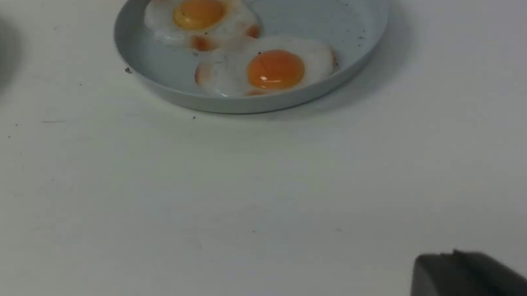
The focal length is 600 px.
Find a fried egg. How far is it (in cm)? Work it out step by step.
Position in the image: (199, 18)
Edge pixels: (152, 32), (246, 5)
Apparent size = √((246 − 152)² + (32 − 5)²) = 98 px
Physical size ≈ 7.1 cm
Depth = focal length × physical size ÷ apparent size = 600 × 7.1 ÷ 98 = 43.5 cm
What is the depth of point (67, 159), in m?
0.356
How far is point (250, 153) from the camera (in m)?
0.341
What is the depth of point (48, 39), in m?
0.454
